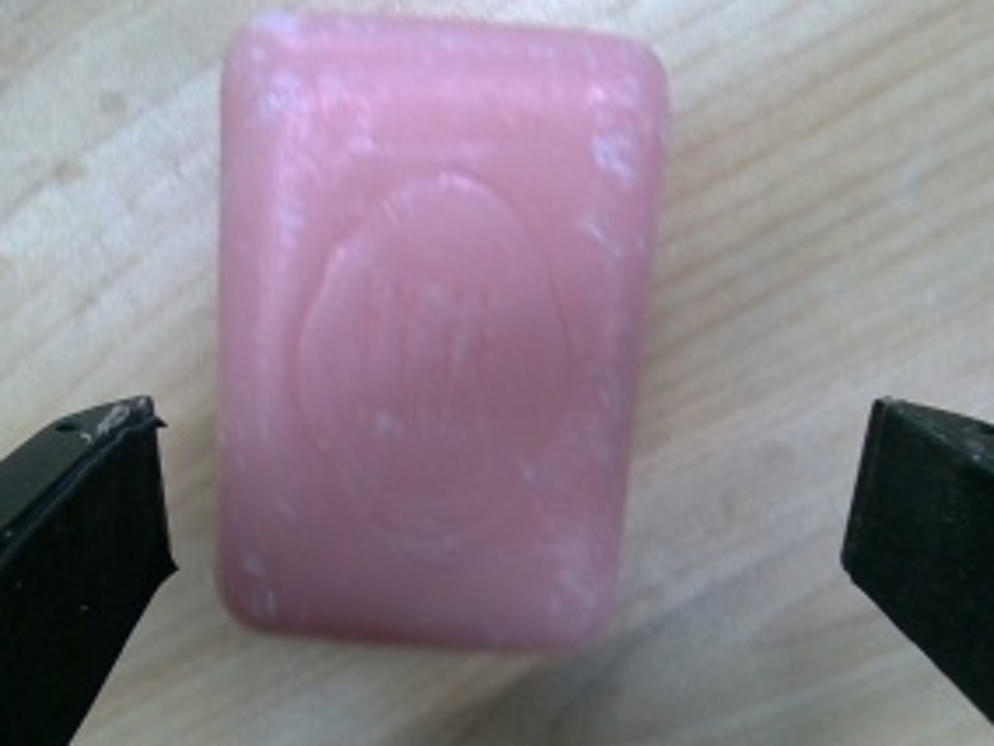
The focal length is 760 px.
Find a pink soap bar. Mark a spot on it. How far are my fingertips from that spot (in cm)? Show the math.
Where the fingertips would meet: at (492, 471), depth ≈ 11.4 cm
Pink soap bar: at (446, 148), depth ≈ 8.4 cm
Ahead = object depth − fingertip depth = 8.4 − 11.4 = -3.0 cm
Right of the fingertips ≈ -0.8 cm
Down from the fingertips ≈ -3.7 cm
Total distance = √(ahead² + right² + down²) = √((-3.0)² + (-0.8)² + (-3.7)²) = 4.8 cm
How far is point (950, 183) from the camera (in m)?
0.114
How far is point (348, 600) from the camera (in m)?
0.094
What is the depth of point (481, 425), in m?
0.090
